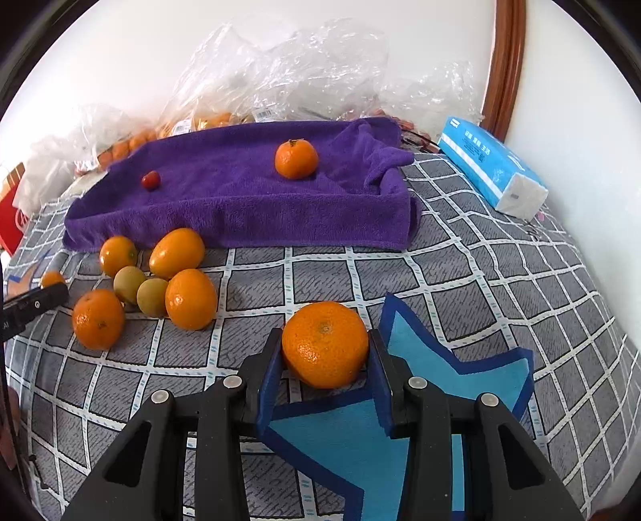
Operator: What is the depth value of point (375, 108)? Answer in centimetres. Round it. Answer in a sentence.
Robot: Relative to the camera, point (375, 108) sits at a depth of 32cm.
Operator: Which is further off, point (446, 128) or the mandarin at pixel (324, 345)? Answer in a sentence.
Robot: Of the two, point (446, 128) and the mandarin at pixel (324, 345), the farther is point (446, 128).
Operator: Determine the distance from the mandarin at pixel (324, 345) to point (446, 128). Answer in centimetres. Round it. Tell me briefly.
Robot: Straight-line distance, the mandarin at pixel (324, 345) to point (446, 128): 34cm.
